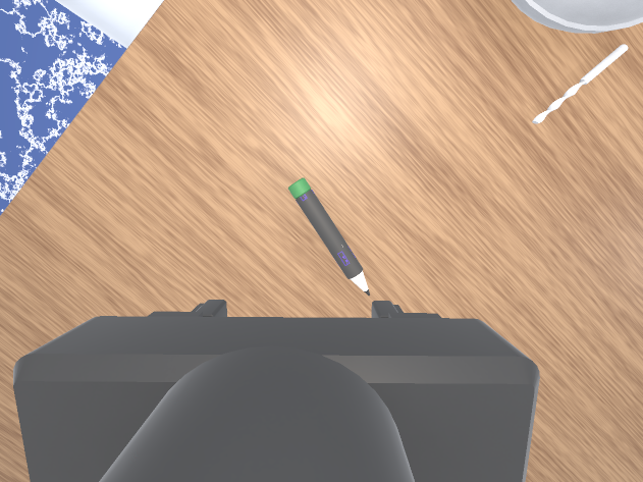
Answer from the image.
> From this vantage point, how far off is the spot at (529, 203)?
Roughly 263 millimeters
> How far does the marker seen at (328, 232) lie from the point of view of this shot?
Roughly 253 millimeters
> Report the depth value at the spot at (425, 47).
Roughly 240 millimeters
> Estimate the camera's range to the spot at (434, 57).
Roughly 241 millimeters
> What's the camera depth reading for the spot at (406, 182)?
Roughly 261 millimeters
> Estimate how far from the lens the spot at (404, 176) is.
Roughly 260 millimeters
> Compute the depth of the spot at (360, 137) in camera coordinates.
Roughly 254 millimeters
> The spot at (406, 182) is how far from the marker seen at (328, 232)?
Roughly 81 millimeters
